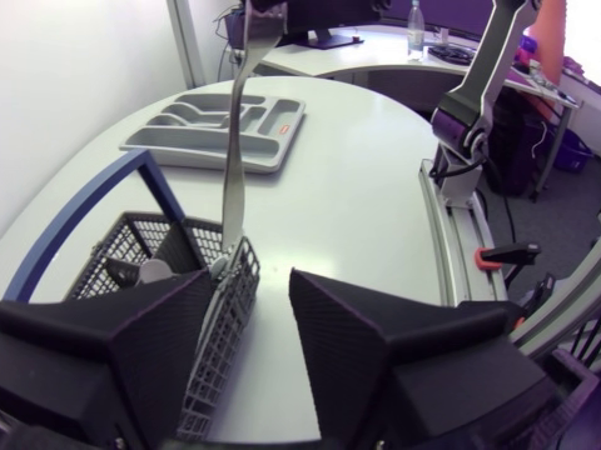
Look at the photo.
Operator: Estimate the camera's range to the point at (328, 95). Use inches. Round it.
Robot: about 29 in
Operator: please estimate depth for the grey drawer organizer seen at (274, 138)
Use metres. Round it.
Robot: about 0.52 m
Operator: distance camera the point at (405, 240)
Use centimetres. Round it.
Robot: about 39 cm
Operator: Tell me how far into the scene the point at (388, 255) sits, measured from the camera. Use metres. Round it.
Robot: about 0.37 m
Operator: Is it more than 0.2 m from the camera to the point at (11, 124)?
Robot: yep
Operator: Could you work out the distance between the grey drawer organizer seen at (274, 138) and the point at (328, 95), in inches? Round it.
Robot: about 13 in
